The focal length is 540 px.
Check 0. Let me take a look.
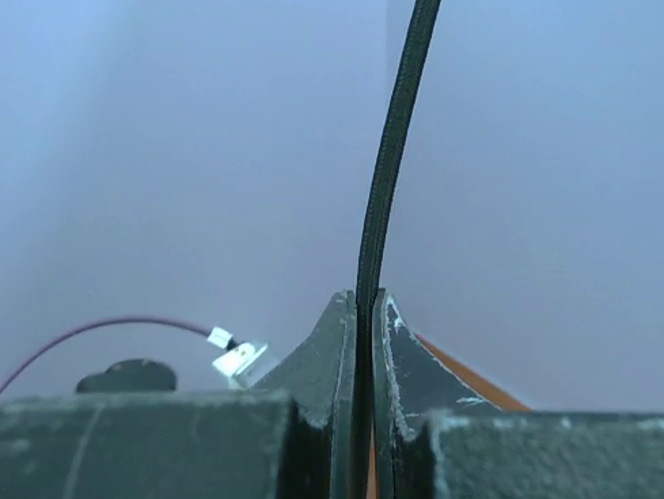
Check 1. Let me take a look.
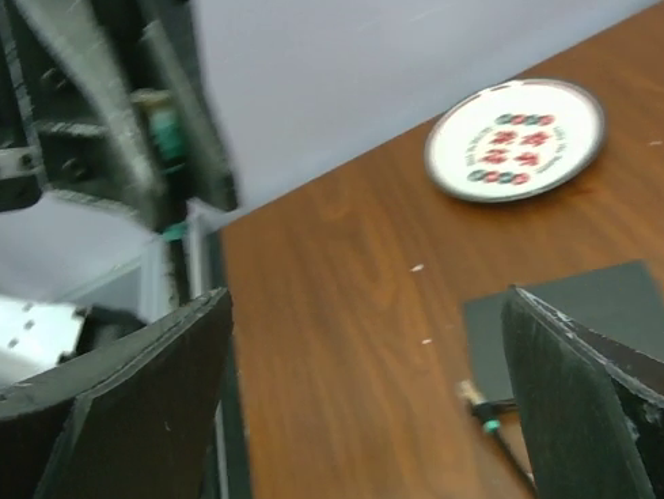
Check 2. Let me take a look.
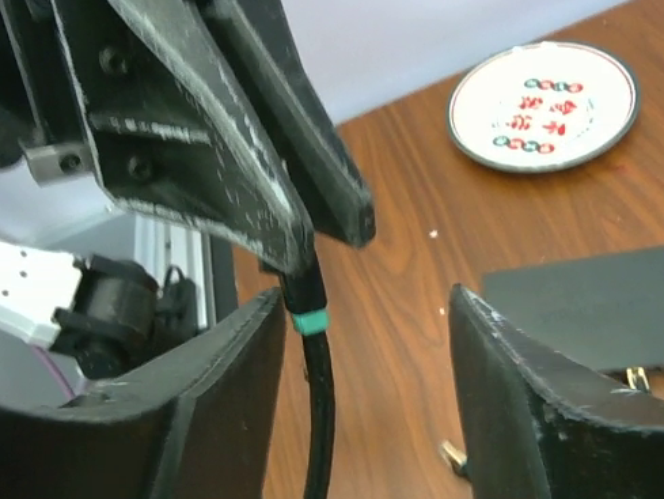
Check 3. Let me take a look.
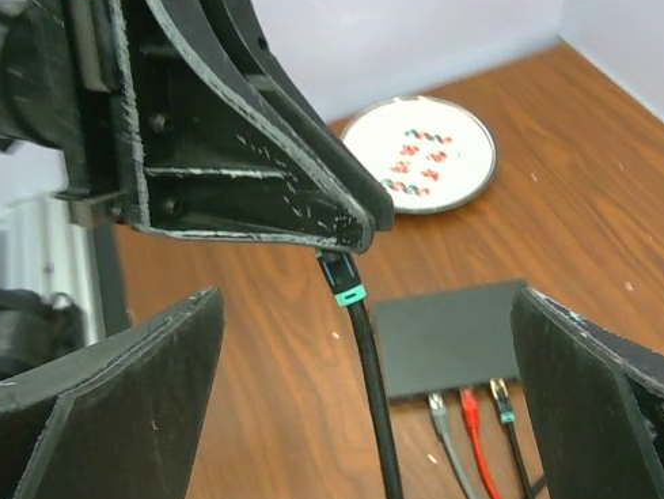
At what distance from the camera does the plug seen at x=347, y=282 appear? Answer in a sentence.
Judging by eye, the plug seen at x=347, y=282 is 19.2 cm from the camera.
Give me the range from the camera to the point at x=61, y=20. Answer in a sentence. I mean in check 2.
The z-distance from the camera to the point at x=61, y=20 is 12.8 cm.
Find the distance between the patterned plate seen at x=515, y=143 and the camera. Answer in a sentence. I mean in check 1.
The patterned plate seen at x=515, y=143 sits 59.8 cm from the camera.
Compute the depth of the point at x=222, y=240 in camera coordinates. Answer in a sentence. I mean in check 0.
Along the camera's viewing axis, the point at x=222, y=240 is 80.0 cm out.
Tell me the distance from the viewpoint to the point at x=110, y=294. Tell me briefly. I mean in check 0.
The point at x=110, y=294 sits 72.4 cm from the camera.
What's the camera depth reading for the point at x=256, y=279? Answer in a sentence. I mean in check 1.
The point at x=256, y=279 lies at roughly 65.0 cm from the camera.
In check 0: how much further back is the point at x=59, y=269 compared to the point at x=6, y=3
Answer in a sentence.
Relative to the camera, the point at x=59, y=269 is deeper than the point at x=6, y=3 by 12.7 cm.
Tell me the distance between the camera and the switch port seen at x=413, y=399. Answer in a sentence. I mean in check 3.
The switch port seen at x=413, y=399 appears at a camera distance of 49.0 cm.
